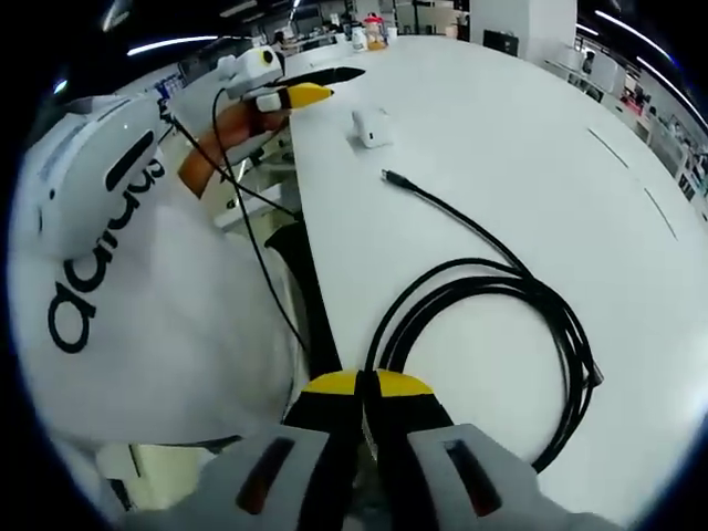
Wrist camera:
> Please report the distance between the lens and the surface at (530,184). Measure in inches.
About 7.4in.
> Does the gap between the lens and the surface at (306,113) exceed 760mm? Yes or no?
no
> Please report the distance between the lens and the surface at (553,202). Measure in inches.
Approximately 6.8in.
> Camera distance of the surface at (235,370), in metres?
About 0.208m from the camera.
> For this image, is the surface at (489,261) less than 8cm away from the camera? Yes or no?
no
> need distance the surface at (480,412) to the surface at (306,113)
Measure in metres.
They're about 0.450m apart.
